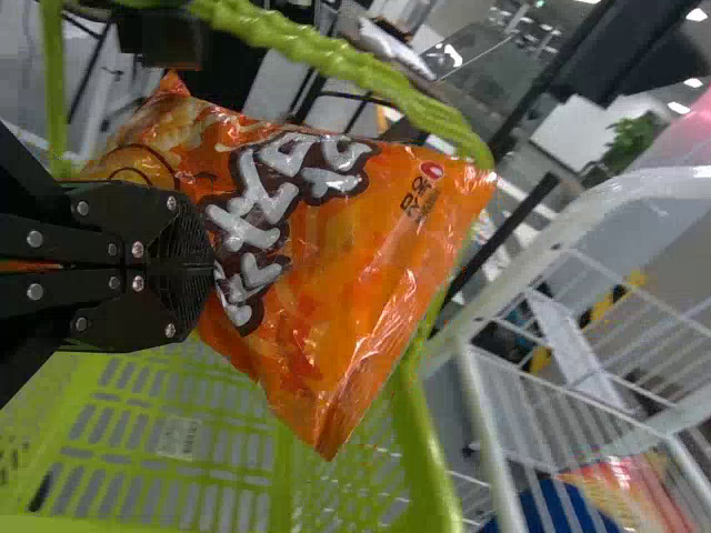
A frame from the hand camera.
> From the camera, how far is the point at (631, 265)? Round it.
around 179 centimetres
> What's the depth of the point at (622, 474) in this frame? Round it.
around 35 centimetres
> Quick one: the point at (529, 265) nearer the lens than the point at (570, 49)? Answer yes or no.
yes
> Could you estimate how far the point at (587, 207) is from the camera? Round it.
around 27 centimetres
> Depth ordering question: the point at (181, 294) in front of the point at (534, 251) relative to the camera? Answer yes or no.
yes
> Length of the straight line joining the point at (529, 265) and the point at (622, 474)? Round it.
around 21 centimetres
